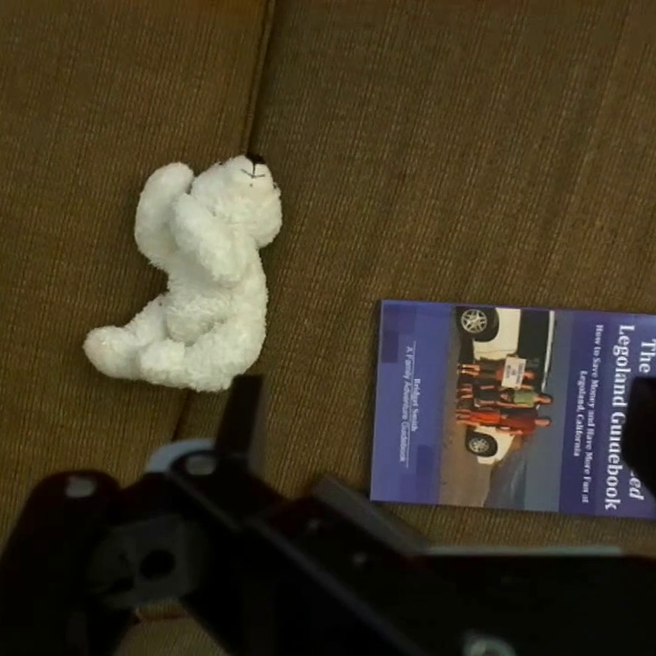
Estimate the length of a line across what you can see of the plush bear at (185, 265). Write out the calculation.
Actual size: about 15.2 cm
Opposite edges: (167, 385), (200, 174)
Size in the image = sqrt((200 - 167)^2 + (385 - 174)^2) = 214 px
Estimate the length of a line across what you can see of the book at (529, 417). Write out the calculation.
Actual size: about 15.2 cm
Opposite edges: (524, 509), (535, 308)
Size in the image = sqrt((535 - 524)^2 + (509 - 308)^2) = 201 px
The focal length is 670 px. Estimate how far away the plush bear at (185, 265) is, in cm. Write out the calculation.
Distance = focal length * actual size / size in the image = 670 * 15.2 / 214 = 47.6 cm
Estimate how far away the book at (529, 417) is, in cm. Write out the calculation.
Distance = focal length * actual size / size in the image = 670 * 15.2 / 201 = 50.7 cm
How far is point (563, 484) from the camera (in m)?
0.502
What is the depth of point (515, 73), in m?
0.496
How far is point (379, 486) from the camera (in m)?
0.508
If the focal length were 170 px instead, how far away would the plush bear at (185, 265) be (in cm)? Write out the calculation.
Distance = focal length * actual size / size in the image = 170 * 15.2 / 214 = 12.1 cm
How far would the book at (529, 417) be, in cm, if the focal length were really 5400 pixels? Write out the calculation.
Distance = focal length * actual size / size in the image = 5400 * 15.2 / 201 = 408.4 cm
